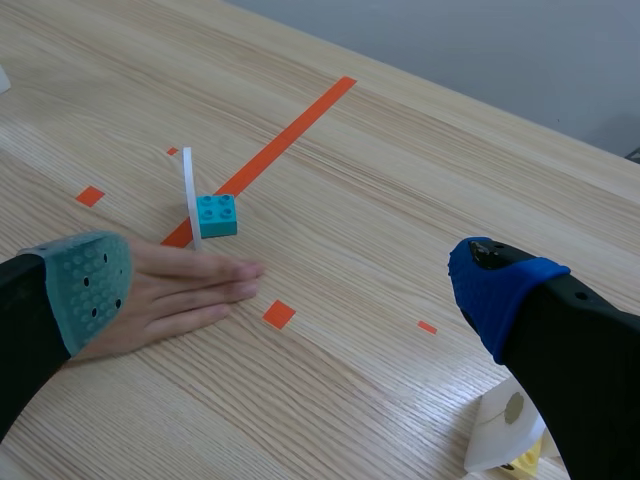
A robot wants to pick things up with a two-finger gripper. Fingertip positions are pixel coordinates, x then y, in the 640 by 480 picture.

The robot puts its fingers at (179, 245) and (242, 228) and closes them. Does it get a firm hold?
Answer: No

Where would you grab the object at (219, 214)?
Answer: [[163, 203], [223, 185]]

